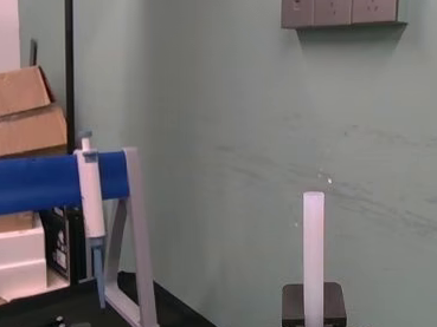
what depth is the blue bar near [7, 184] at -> 0.63 m
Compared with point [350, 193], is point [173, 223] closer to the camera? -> No
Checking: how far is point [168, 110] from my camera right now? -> 1.33 m
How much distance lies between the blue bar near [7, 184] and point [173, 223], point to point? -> 0.77 m
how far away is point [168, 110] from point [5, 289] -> 0.91 m
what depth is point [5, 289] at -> 1.72 m
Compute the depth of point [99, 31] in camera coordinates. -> 1.65 m
